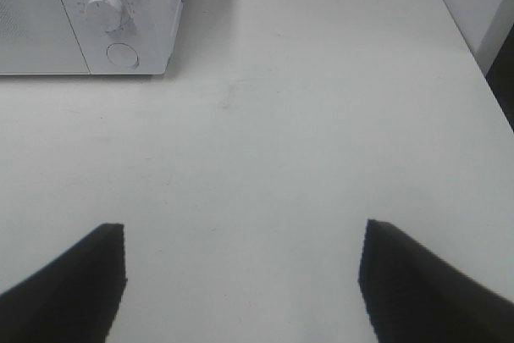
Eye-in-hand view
Which side of the white dial @ x=106, y=13 do I nudge, left or right, so it ends up farther from the middle of the image? Return JSON.
=> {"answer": "right"}
When the microwave @ x=52, y=14 is dragged toward the photo's centre, which side of it trails, left or right? Return JSON.
=> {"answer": "left"}
